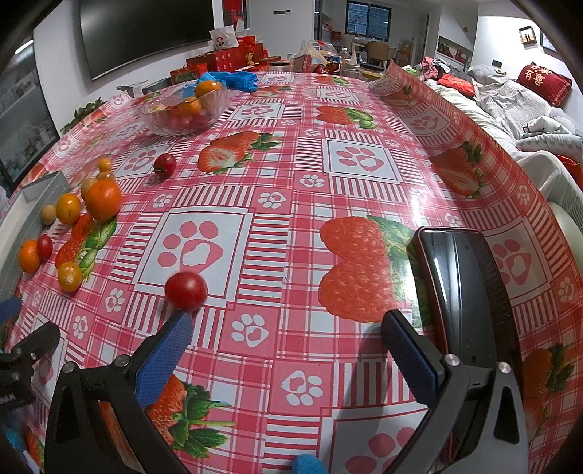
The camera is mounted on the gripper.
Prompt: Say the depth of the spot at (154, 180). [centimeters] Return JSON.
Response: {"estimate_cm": 19.1}

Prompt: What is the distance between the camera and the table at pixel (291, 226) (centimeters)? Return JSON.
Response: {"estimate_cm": 15.2}

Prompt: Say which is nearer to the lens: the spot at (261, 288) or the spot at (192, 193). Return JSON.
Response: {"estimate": "spot at (261, 288)"}

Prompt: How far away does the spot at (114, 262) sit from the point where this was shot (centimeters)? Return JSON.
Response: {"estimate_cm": 13.5}

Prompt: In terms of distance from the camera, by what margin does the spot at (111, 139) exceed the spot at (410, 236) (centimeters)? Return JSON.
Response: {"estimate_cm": 14.0}

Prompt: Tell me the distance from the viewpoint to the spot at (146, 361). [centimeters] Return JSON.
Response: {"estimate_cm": 6.3}

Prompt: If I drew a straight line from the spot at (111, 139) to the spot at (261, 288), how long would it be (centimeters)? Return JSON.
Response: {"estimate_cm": 41.8}

